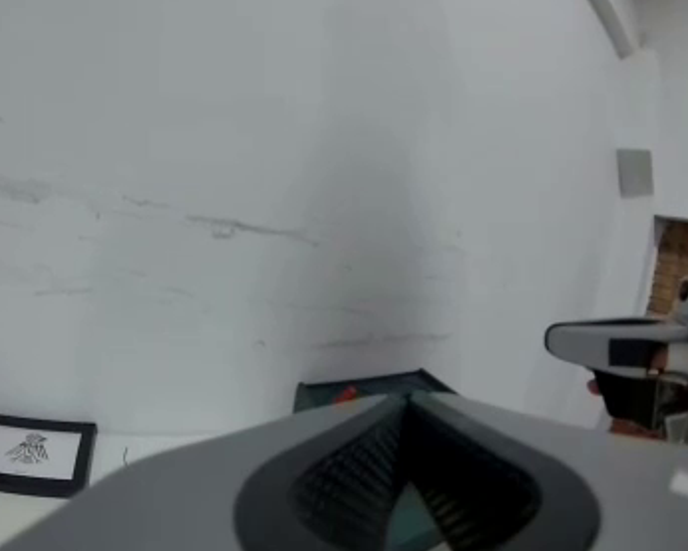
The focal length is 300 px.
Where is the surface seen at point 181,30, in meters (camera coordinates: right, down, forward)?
(-0.188, -0.259, 0.255)

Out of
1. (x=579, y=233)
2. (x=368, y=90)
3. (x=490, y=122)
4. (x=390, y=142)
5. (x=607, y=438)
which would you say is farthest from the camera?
(x=579, y=233)

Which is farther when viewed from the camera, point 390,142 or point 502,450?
point 390,142

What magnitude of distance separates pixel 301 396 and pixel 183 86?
0.41m

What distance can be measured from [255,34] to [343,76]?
0.398 feet

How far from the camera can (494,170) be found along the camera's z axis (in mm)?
515

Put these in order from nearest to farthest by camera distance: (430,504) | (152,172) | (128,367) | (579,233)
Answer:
(430,504) < (152,172) < (128,367) < (579,233)

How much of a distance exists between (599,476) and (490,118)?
598mm

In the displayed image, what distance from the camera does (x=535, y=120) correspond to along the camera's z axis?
548 mm

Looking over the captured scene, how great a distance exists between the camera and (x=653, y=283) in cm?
91.4

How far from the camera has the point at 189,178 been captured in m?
0.31

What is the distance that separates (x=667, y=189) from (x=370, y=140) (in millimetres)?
1293

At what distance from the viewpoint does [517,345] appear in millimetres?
696

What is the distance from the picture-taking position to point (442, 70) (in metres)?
0.41

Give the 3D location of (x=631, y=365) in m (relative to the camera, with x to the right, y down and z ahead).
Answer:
(0.177, 0.062, 0.135)

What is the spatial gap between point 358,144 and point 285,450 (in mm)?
381

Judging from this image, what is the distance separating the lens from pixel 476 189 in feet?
1.65

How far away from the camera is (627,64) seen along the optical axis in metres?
0.75

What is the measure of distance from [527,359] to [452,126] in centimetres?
67.4

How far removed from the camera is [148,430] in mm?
337

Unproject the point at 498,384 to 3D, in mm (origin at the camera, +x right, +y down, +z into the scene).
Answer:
(390, 292, 692)

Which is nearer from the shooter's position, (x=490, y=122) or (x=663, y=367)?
(x=663, y=367)

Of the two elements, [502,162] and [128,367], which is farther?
[502,162]
